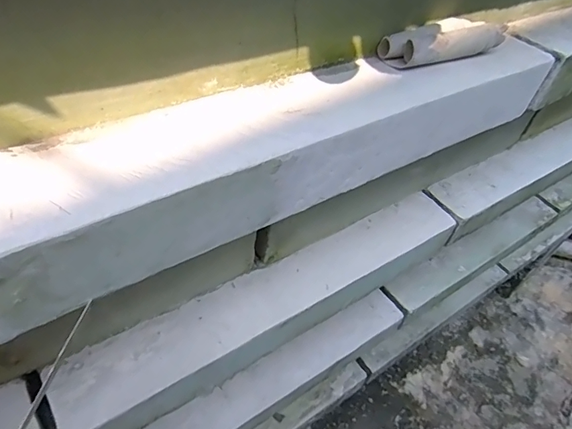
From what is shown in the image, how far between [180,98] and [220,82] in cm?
3.5

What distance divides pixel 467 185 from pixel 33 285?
689 millimetres

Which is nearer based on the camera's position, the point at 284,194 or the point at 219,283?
the point at 284,194

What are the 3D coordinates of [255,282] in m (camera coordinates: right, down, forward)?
(-0.041, 0.090, 0.567)

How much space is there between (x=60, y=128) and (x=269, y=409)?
608 millimetres

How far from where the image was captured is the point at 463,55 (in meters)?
0.439

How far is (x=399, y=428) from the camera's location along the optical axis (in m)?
1.519

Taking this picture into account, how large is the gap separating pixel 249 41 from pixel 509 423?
1.766m

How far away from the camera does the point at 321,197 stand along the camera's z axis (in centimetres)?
38.6

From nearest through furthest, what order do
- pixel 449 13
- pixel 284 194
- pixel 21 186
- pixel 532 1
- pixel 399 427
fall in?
pixel 21 186 → pixel 284 194 → pixel 449 13 → pixel 532 1 → pixel 399 427

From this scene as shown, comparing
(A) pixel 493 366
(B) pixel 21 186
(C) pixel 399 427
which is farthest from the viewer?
(A) pixel 493 366

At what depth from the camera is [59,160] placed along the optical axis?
28.1 cm

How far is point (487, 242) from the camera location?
1045 mm

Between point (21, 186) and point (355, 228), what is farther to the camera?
point (355, 228)

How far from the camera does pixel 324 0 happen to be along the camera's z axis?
35.6cm

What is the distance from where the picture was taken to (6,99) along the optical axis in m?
0.263

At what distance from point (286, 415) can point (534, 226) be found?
79.1 centimetres

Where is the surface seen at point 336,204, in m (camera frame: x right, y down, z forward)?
(0.070, -0.013, 0.588)

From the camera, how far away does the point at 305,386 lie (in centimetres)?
78.4

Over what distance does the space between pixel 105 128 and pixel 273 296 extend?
0.319 meters

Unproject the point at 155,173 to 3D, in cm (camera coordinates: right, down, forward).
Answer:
(-8.5, -2.7, 28.1)

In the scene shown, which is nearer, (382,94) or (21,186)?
(21,186)

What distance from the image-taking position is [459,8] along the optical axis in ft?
1.521
